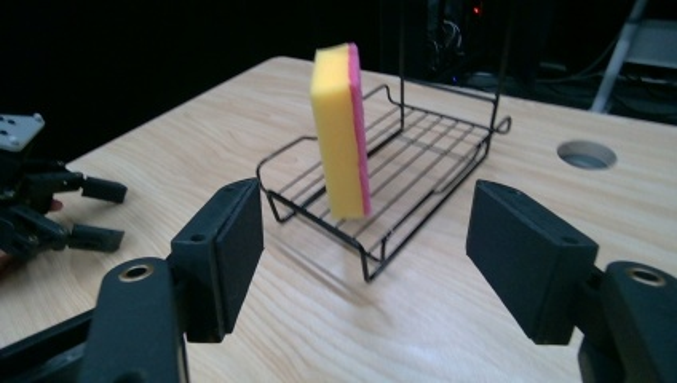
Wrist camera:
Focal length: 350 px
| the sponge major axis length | 124 millimeters. |
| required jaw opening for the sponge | 28 millimeters. |
